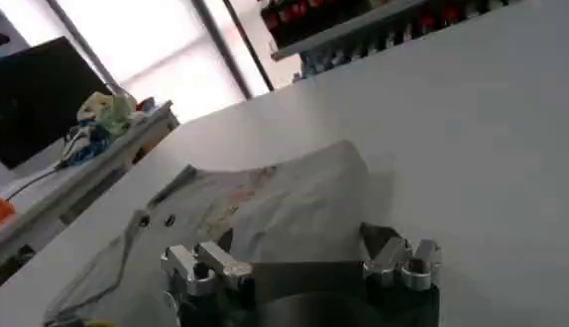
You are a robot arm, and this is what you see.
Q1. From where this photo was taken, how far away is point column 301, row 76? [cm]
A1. 157.0 cm

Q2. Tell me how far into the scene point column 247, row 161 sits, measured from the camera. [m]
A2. 0.456 m

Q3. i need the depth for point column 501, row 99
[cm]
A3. 29.2 cm

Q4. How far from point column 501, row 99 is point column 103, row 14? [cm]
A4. 285.2 cm

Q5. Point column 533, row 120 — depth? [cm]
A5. 25.2 cm

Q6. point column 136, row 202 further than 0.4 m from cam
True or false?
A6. True

